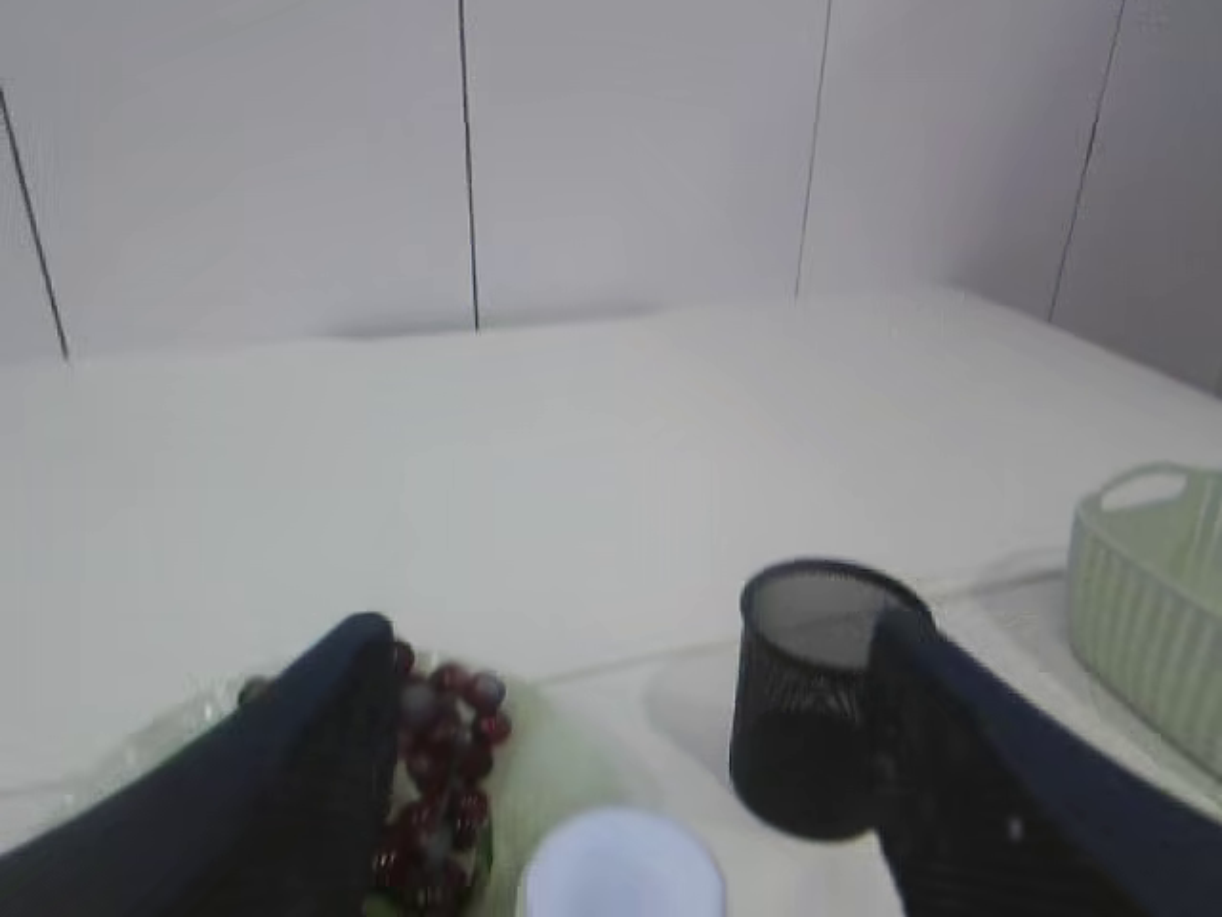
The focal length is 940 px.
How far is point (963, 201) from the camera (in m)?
1.07
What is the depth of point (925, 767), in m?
0.10
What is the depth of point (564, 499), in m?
0.68
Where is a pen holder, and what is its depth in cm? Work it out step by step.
Pixel: (812, 698)
Endpoints: (775, 827), (851, 562)
Apparent size = sqrt((851 - 775)**2 + (827 - 562)**2) = 276 px
True size ~ 12.4 cm
Distance = focal length * true size / apparent size = 940 * 12.4 / 276 = 42.2 cm
